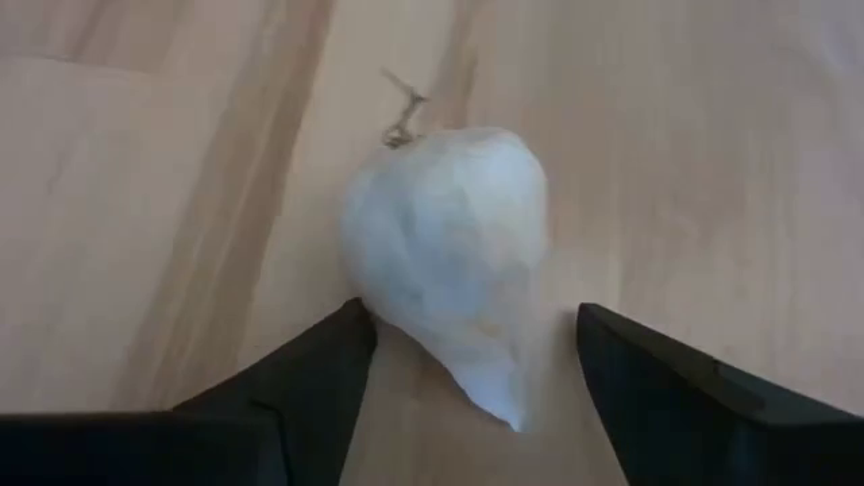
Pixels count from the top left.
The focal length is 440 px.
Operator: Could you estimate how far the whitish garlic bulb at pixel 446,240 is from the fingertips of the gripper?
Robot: Roughly 39 mm.
